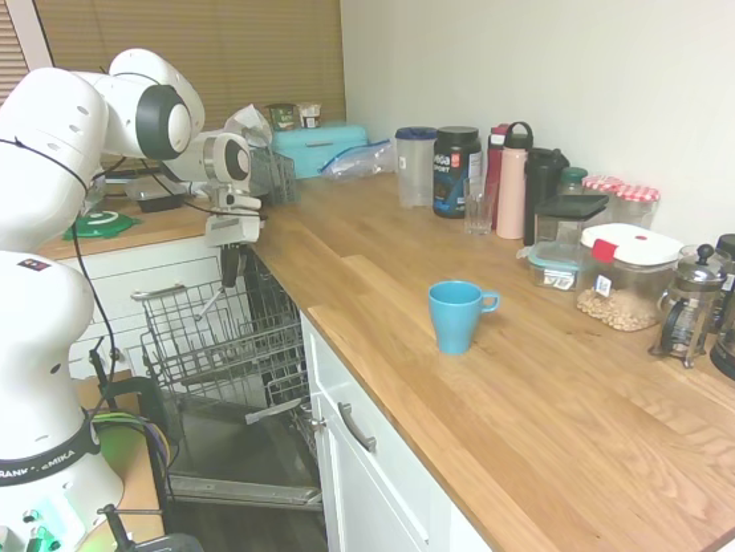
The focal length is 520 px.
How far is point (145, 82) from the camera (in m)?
0.735
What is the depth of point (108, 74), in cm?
72.5
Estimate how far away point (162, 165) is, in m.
1.098
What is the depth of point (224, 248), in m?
1.234
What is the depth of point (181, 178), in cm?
113.7
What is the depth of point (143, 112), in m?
0.708
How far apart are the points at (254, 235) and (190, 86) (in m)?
0.365
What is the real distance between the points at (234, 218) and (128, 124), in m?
0.482
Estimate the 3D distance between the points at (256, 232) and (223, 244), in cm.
11.6
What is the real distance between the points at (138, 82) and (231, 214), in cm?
47.1
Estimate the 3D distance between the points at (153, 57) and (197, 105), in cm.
11.1
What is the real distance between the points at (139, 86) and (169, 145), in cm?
8.3
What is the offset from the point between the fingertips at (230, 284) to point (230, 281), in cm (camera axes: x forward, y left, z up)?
-0.8, -0.3, 0.6
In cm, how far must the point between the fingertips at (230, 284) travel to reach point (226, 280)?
1.5
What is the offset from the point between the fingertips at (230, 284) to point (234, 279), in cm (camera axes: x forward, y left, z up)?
-0.2, -1.0, 1.2
